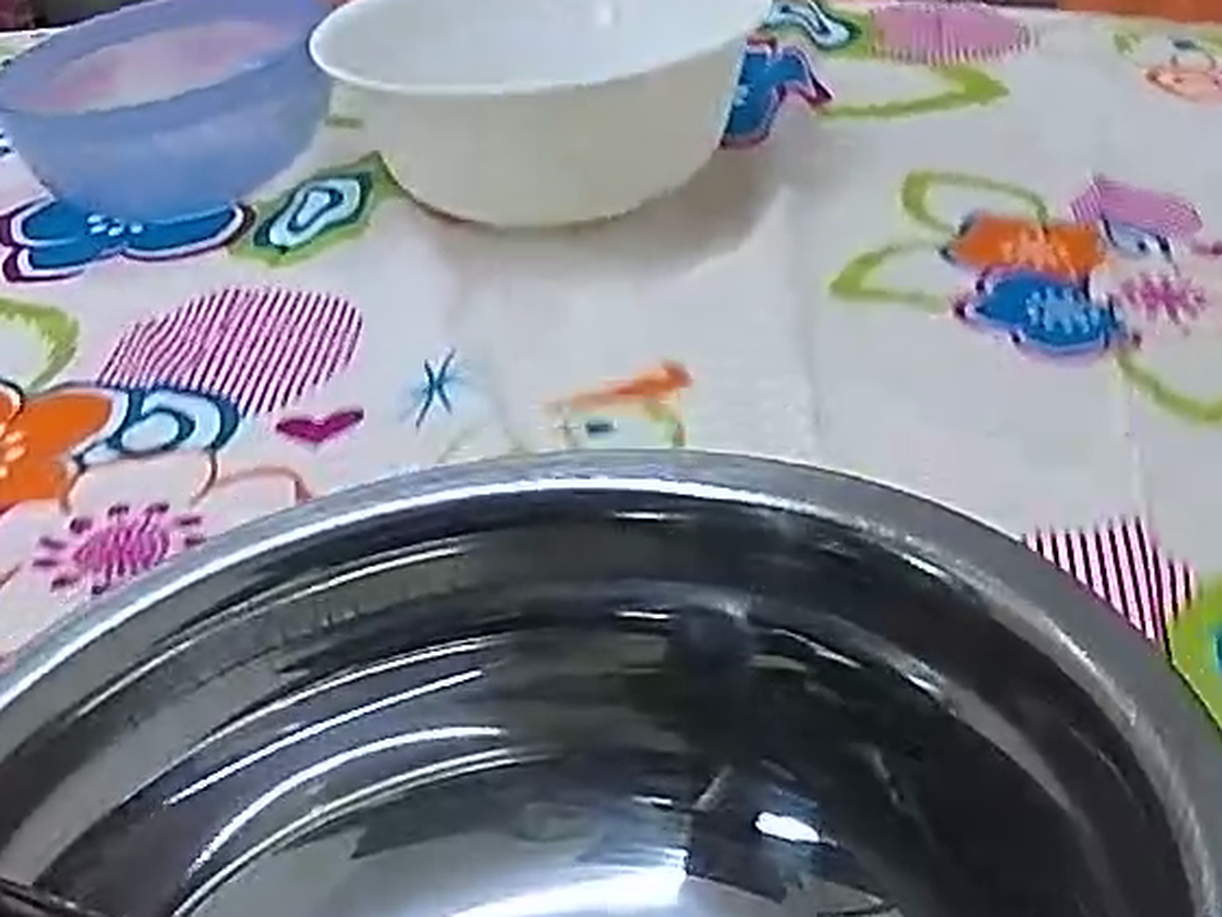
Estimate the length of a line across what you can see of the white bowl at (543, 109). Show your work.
Real size ≈ 9.0 cm
Edge pixels: (360, 114), (740, 60)
Size in pixels = √((740 − 360)² + (114 − 60)²) = 384 px
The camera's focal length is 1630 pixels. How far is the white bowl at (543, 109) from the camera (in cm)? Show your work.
Distance from the camera = focal length × real size ÷ size in pixels = 1630 × 9.0 ÷ 384 = 38.2 cm
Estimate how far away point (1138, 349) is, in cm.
32.7
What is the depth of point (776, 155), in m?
0.416
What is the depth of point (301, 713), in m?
0.172
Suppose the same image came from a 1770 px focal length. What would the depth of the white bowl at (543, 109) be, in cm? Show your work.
Distance from the camera = focal length × real size ÷ size in pixels = 1770 × 9.0 ÷ 384 = 41.5 cm
